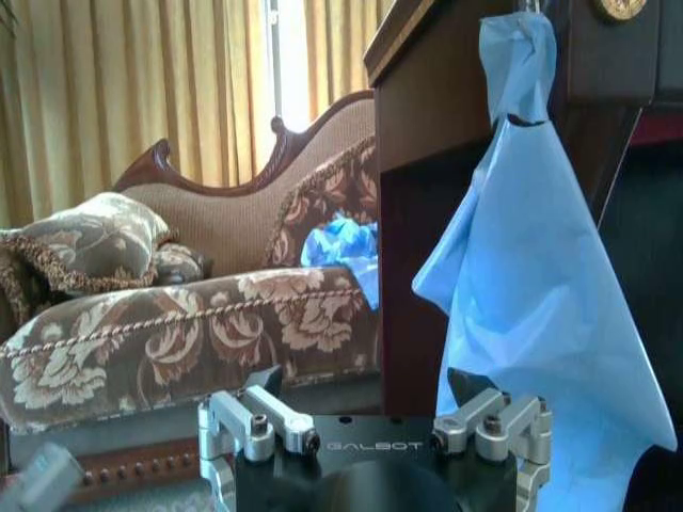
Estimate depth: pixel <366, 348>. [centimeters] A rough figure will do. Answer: 94 centimeters.
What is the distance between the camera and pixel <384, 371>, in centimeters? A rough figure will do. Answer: 66 centimeters.
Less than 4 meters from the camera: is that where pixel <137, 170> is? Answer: Yes.
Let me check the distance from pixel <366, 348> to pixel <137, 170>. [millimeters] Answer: 1421 millimeters.
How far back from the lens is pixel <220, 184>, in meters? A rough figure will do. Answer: 2.27 meters.
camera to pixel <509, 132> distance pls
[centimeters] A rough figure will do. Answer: 27 centimeters.
